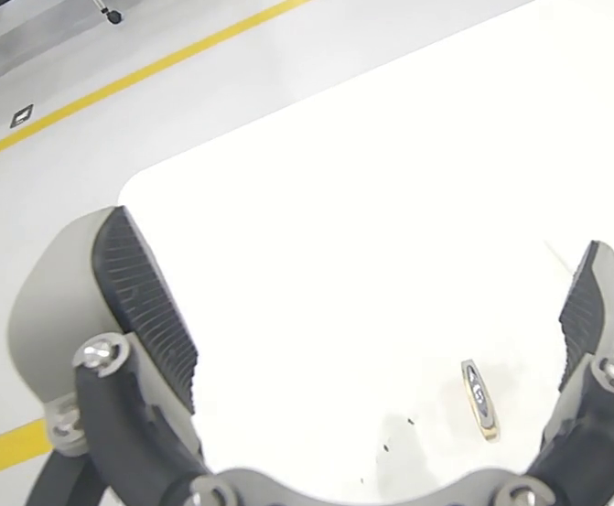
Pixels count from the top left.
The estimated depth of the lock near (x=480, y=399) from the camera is 27.7 cm.
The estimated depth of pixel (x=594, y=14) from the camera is 37.9 cm.
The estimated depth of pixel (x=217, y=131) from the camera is 162.9 cm.
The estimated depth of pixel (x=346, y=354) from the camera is 33.6 cm.
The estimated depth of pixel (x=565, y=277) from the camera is 29.4 cm.
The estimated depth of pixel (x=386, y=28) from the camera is 153.5 cm.
